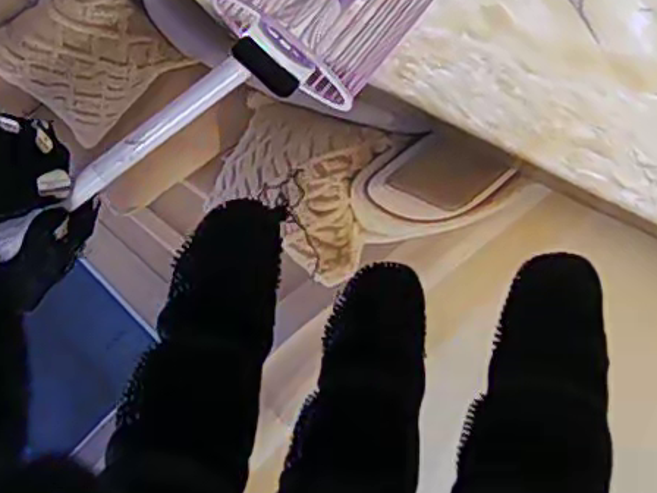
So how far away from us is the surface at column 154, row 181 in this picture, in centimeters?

80.9

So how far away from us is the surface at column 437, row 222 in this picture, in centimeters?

63.7

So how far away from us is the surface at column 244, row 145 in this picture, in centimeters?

81.1

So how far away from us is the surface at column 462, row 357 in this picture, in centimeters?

55.2

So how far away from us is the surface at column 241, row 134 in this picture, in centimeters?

83.1

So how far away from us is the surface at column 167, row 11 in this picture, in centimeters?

88.1

